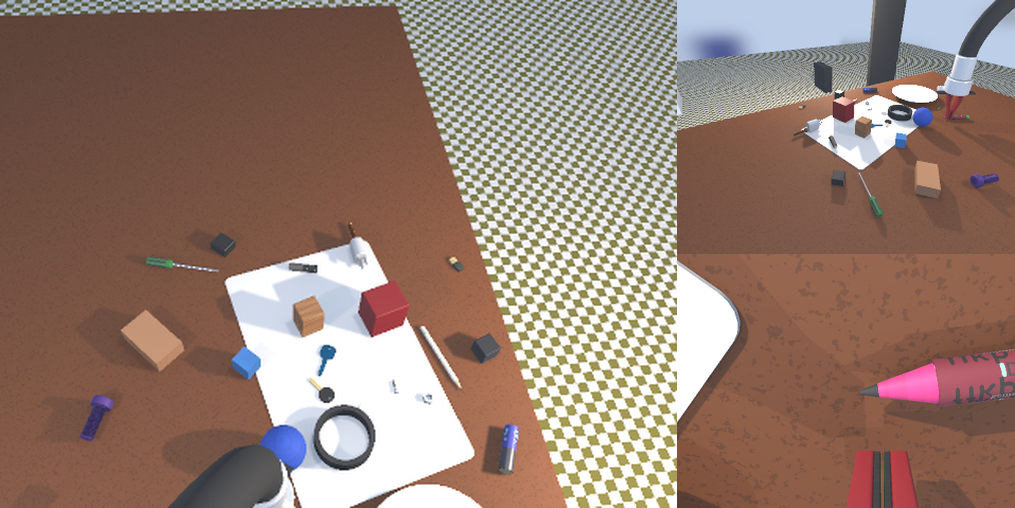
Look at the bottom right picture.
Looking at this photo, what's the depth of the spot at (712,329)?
3.6 in
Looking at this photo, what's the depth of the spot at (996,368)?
3.1 in
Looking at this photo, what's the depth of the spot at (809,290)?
3.3 in
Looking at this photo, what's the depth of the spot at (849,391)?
4.0 in
